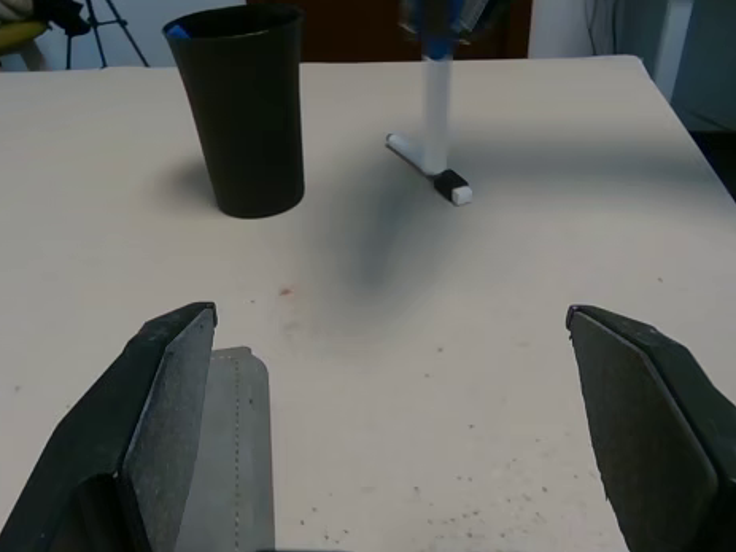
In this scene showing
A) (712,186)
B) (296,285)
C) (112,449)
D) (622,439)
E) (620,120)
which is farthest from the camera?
(620,120)

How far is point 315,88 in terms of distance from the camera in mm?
600

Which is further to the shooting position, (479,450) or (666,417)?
(479,450)

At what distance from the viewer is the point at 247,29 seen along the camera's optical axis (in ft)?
1.265

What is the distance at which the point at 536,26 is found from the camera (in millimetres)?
2014

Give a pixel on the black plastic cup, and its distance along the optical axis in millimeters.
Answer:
(237, 108), 345 millimeters

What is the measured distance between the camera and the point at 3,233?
15.62 inches

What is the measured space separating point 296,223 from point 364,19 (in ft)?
6.123

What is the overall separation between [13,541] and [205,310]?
0.057m

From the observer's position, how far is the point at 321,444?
24.2 cm

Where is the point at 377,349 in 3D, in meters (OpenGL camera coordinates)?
(0.005, -0.033, -0.286)

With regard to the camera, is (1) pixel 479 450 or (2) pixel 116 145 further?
(2) pixel 116 145

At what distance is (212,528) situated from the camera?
0.186 m

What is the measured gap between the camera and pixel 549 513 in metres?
0.213

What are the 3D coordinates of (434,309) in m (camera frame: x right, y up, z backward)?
(0.033, -0.016, -0.307)

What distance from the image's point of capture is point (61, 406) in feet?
0.868

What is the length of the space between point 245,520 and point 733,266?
0.269 metres

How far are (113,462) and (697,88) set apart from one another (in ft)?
7.131
